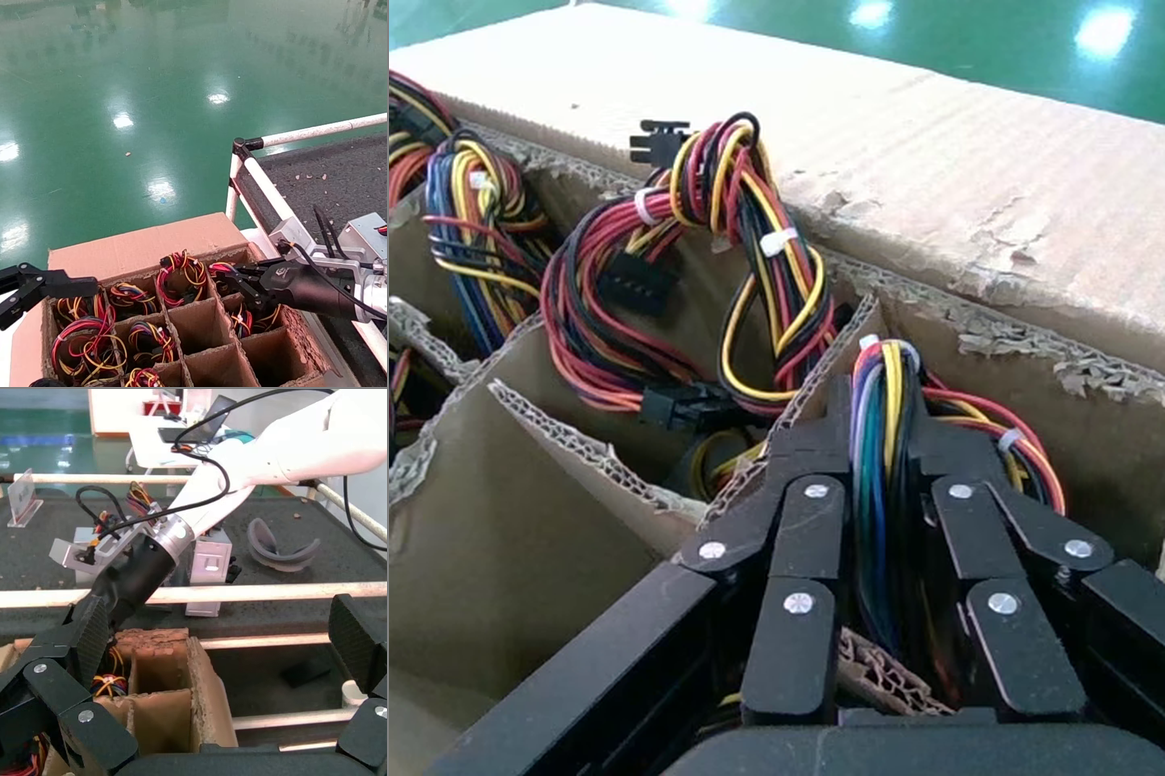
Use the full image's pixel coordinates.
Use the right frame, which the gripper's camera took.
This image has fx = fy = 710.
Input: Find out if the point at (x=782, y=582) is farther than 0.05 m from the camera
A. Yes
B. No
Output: A
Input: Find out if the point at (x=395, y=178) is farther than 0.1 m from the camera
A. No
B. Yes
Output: B
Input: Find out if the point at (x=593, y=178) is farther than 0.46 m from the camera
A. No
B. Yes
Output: A
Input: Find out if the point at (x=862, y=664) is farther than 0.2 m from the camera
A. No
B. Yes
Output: A
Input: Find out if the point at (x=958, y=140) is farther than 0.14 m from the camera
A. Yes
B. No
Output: A
